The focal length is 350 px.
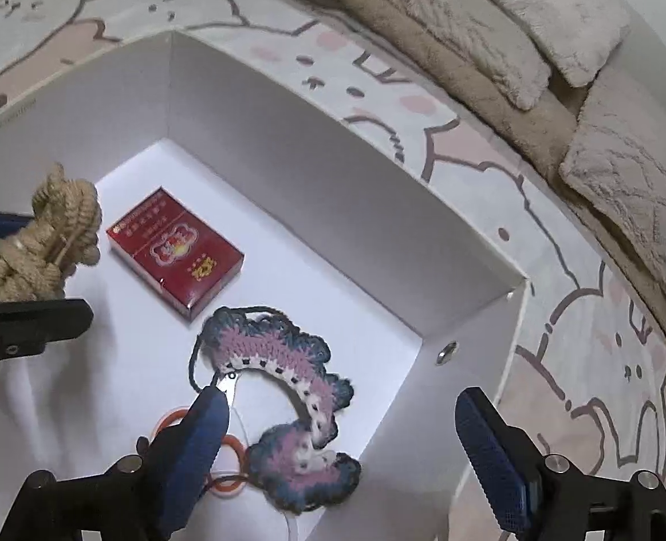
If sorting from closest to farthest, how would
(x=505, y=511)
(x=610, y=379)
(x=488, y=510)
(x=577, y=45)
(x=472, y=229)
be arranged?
(x=505, y=511) → (x=472, y=229) → (x=488, y=510) → (x=610, y=379) → (x=577, y=45)

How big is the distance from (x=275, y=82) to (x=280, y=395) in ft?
0.648

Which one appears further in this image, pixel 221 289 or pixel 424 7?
pixel 424 7

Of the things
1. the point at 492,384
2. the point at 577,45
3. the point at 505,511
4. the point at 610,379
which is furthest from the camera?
the point at 577,45

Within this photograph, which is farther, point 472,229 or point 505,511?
point 472,229

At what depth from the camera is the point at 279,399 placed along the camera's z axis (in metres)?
0.217

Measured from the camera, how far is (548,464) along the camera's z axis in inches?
2.65

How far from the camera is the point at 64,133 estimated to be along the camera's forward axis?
17.9 cm

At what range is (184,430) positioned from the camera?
85 millimetres

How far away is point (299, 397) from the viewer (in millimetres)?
222

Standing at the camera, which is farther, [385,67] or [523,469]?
[385,67]

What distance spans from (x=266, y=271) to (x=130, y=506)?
0.210 meters

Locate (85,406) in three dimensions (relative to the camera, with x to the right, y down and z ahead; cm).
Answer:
(-15.8, 8.2, 17.1)

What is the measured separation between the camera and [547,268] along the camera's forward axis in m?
0.394

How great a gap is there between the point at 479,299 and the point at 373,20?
0.529 metres

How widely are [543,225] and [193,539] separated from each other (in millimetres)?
523

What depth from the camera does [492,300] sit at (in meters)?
0.209

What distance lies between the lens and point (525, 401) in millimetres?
292

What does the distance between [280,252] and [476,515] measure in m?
0.273

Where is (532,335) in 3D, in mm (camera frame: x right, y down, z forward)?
(214, 66, 333)

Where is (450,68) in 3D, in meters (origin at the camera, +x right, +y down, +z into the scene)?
(0.188, -0.337, 0.492)

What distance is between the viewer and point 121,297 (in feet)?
0.694

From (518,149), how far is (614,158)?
191 millimetres
